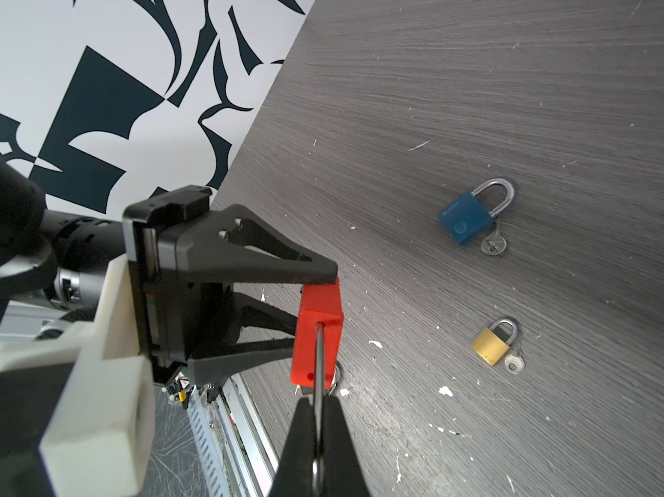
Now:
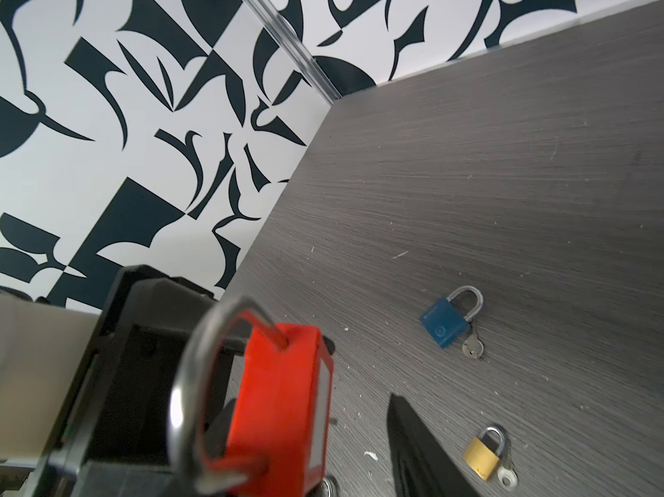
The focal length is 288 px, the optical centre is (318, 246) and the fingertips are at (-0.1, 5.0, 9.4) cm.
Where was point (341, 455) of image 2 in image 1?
[345, 343]
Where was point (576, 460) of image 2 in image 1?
[590, 349]
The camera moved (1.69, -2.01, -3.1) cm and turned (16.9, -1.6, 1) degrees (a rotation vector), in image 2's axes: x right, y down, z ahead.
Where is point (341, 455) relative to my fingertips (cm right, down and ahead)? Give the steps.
Match in image 1: (345, 343)
Lens distortion: small
Without the rotation = (345, 343) rotated by (-16.9, 1.6, -1) degrees = (361, 451)
Disparity in x = 361 − 341 = 20 px
Pixels from centre = 361 − 318 = 43 px
Depth = (focal length × move right − pixels from centre × move ahead) / disparity = (288 × 1.69 − 43 × (-3.1)) / 20 = (486.72 − (-133.3)) / 20 = 620.02 / 20 = 31.0 cm
Right of the camera ≈ 2.6 cm
Down from the camera ≈ 21.1 cm
From the fingertips = (right, down, depth) − fingertips = (2.6, 21.1, 31.0) − (-0.1, 5.0, 9.4) = (2.7, 16.1, 21.6) cm
Between the fingers? no
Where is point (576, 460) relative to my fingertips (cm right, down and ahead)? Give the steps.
Match in image 1: (590, 349)
Lens distortion: small
Without the rotation = (590, 349) rotated by (-16.9, 1.6, -1) degrees = (658, 459)
Disparity in x = 658 − 576 = 82 px
Pixels from centre = 658 − 318 = 340 px
Depth = (focal length × move right − pixels from centre × move ahead) / disparity = (288 × 1.69 − 340 × (-3.1)) / 82 = (486.72 − (-1054)) / 82 = 1540.72 / 82 = 18.8 cm
Right of the camera ≈ 17.0 cm
Down from the camera ≈ 13.1 cm
From the fingertips = (right, down, depth) − fingertips = (17.0, 13.1, 18.8) − (-0.1, 5.0, 9.4) = (17.1, 8.1, 9.4) cm
Between the fingers? no
